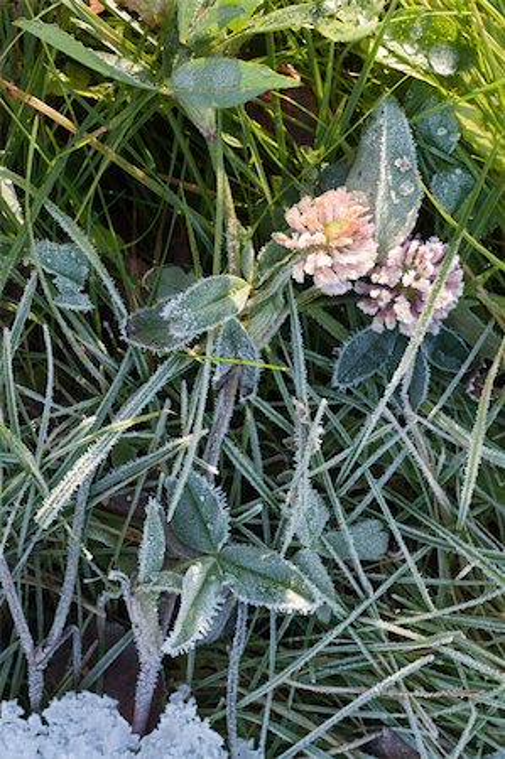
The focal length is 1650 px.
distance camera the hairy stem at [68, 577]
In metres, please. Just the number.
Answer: 0.380
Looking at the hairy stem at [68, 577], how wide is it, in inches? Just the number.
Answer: 0.1
